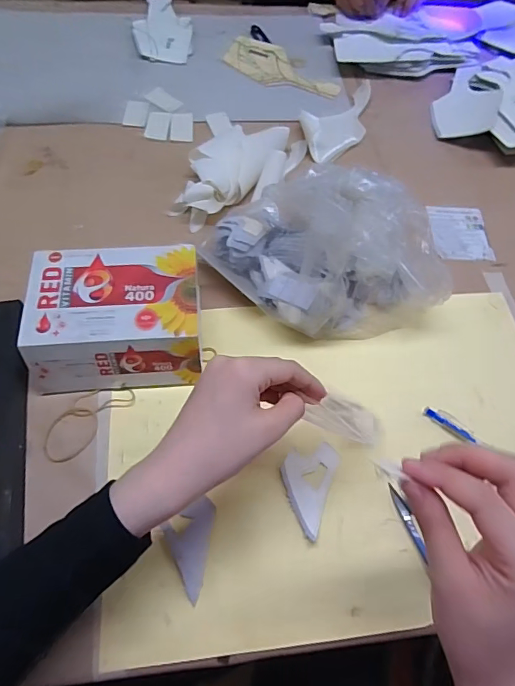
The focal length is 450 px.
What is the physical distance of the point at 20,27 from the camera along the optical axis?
2.265ft

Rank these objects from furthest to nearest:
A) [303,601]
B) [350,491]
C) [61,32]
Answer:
1. [61,32]
2. [350,491]
3. [303,601]

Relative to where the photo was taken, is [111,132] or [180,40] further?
[180,40]

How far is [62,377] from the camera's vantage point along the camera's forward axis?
41.9cm

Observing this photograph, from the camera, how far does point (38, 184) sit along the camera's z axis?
0.56 metres

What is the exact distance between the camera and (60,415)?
0.42 m

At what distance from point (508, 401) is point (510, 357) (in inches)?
2.04

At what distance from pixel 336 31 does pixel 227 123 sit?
0.29 meters

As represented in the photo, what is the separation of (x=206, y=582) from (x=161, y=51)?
0.74 metres

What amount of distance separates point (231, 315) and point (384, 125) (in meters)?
0.40

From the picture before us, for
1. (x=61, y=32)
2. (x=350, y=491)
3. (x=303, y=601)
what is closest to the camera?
(x=303, y=601)

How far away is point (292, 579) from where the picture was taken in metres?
0.38

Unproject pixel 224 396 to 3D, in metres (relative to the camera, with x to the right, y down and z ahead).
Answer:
(-0.021, 0.034, 0.292)

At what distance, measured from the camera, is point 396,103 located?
694 mm

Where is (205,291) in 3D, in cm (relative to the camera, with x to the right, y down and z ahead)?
(-5.7, -5.7, 50.1)

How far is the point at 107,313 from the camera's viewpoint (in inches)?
16.22

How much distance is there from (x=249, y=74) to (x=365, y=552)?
683 millimetres

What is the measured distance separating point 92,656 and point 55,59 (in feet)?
2.46

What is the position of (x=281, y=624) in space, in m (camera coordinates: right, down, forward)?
(0.019, 0.224, 0.360)

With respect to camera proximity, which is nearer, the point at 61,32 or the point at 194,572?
the point at 194,572

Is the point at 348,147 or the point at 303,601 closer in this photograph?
the point at 303,601

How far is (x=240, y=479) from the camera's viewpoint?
40.4 centimetres

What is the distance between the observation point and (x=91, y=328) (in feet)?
1.33
